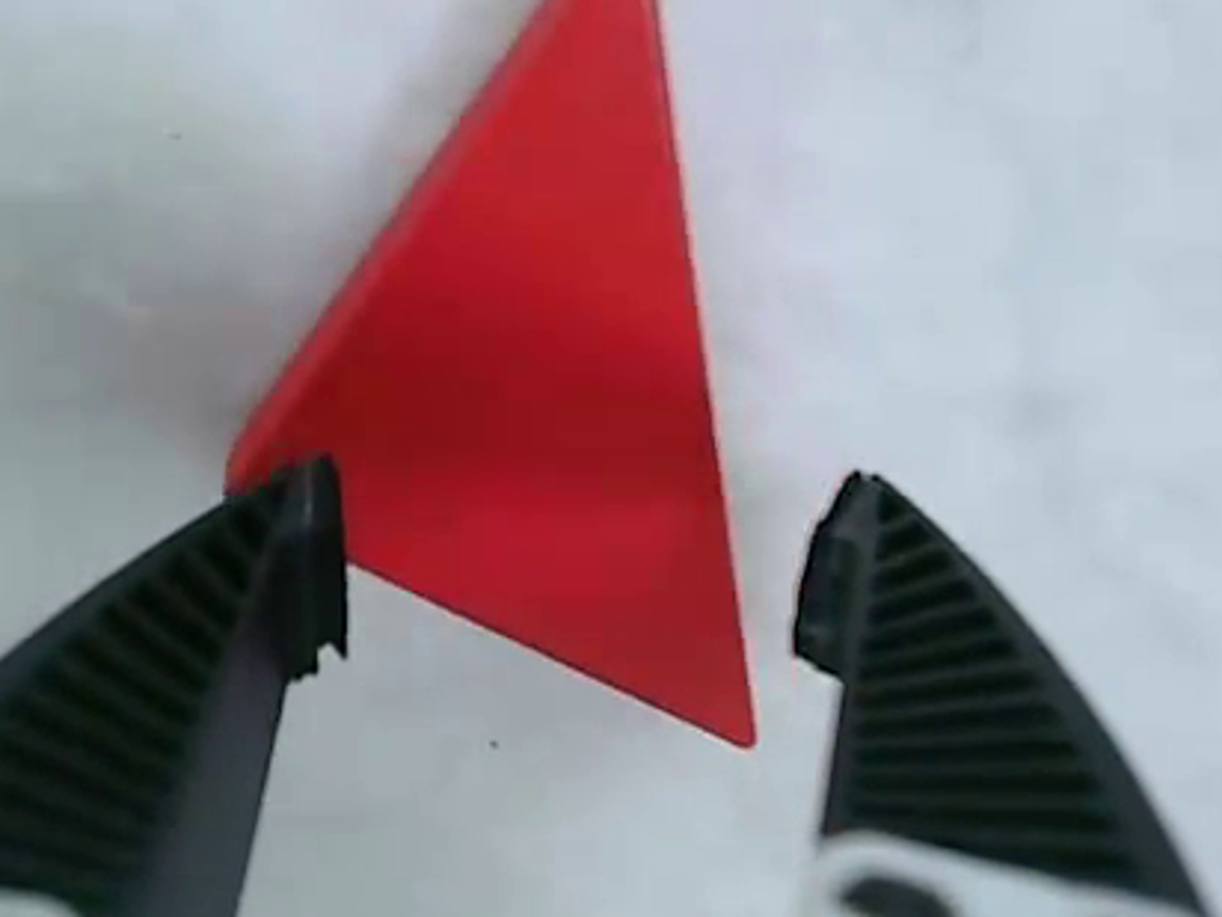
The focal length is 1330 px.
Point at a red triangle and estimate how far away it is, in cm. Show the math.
Pixel: (547, 360)
Endpoints: (280, 375), (697, 319)
Size in pixels = sqrt((697 - 280)^2 + (375 - 319)^2) = 421 px
Physical size ≈ 4.0 cm
Depth = focal length * physical size / size in pixels = 1330 * 4.0 / 421 = 12.6 cm
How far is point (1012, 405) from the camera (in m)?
0.14
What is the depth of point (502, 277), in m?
0.12
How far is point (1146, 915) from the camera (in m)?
0.07
